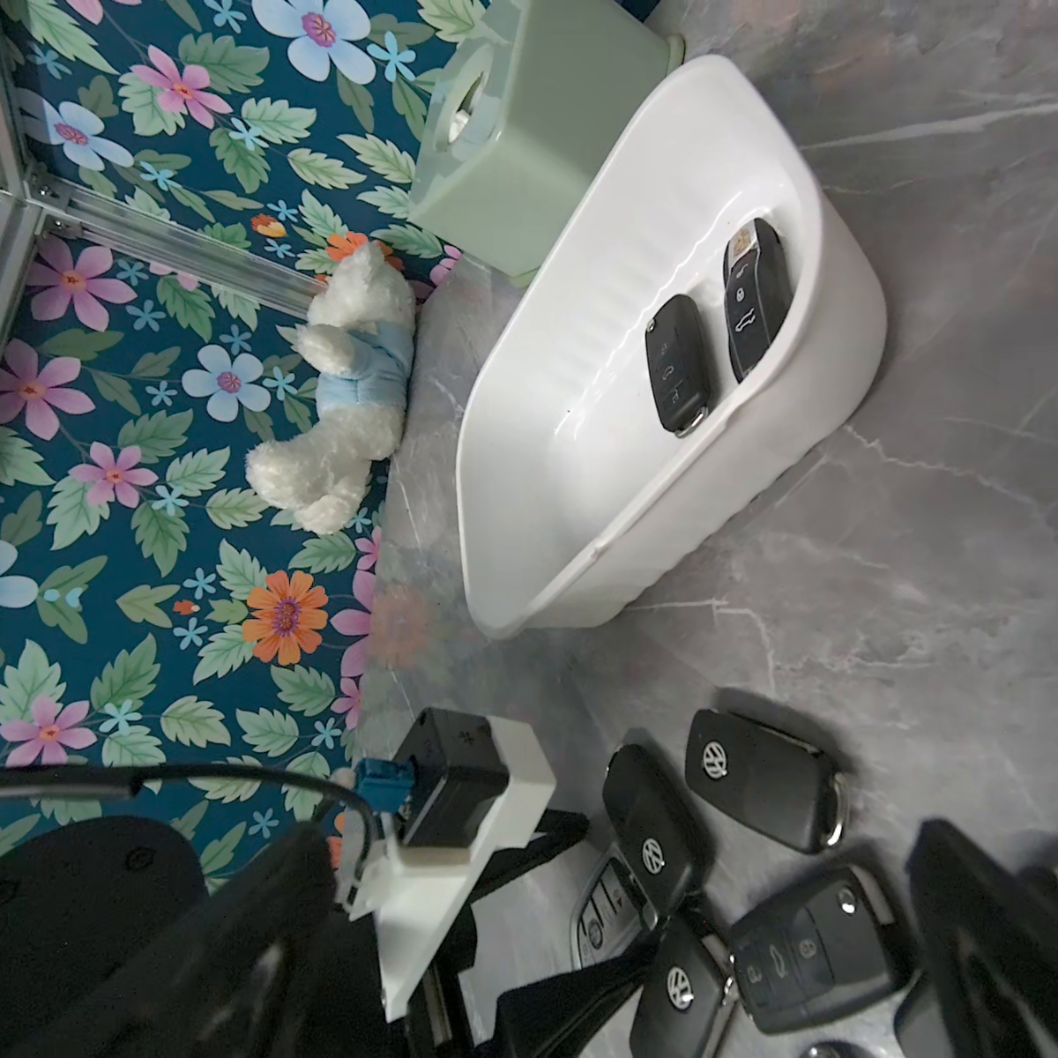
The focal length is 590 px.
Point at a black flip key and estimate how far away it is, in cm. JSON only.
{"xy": [661, 835], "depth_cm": 24.4}
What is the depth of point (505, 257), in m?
0.46
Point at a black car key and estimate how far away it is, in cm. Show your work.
Pixel: (756, 773)
Edge pixels: (687, 743), (844, 816)
Span in the image = √((844 − 687)² + (816 − 743)²) = 173 px
True span ≈ 6.3 cm
Distance from the camera = focal length × true span / span in the image = 590 × 6.3 / 173 = 21.5 cm
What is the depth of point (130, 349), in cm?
67.8
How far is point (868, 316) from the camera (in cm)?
19.8
